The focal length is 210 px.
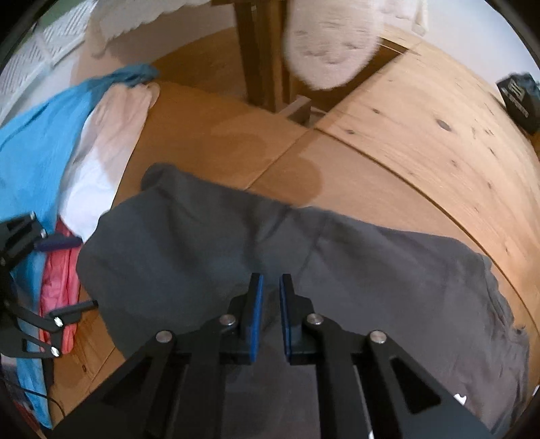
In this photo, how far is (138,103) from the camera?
0.690 ft

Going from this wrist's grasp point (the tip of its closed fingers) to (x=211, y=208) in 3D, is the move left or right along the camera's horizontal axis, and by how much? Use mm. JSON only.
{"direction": "left", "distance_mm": 45}

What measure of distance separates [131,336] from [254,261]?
0.118m

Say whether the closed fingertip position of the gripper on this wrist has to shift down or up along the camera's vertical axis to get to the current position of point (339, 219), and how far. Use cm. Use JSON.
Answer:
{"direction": "up", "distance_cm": 4.2}

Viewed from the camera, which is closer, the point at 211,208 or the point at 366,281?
the point at 366,281

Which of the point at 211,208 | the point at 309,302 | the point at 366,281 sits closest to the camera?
the point at 309,302

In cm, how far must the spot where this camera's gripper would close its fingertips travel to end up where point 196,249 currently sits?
5.7

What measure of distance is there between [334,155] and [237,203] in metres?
0.102

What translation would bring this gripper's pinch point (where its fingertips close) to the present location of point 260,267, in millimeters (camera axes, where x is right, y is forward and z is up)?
(-6, 7, 9)

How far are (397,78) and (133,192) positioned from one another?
1.527 ft

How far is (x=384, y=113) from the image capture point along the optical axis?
20.8cm

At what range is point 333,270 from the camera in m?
0.131

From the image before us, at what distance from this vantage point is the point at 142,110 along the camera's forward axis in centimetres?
21.5

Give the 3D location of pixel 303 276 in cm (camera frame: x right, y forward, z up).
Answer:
(2.4, 13.2, -3.3)

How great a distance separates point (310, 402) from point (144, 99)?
15.12 inches

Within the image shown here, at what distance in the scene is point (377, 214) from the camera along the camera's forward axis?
154 mm

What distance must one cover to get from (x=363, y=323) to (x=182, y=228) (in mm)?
148

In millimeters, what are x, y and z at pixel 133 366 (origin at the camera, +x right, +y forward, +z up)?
(-44, 45, -46)

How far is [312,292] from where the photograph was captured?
12.7 cm

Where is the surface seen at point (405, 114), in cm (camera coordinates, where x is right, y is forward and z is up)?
(19.0, 20.9, 15.4)

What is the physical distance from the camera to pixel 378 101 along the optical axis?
221mm

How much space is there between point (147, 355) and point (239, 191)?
134 millimetres

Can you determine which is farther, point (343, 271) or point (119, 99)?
point (119, 99)

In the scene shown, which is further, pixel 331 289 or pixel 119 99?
pixel 119 99

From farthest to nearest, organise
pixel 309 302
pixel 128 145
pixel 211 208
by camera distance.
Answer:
1. pixel 128 145
2. pixel 211 208
3. pixel 309 302

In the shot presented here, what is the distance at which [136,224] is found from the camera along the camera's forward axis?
0.158 meters

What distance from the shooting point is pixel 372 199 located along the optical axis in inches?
6.28
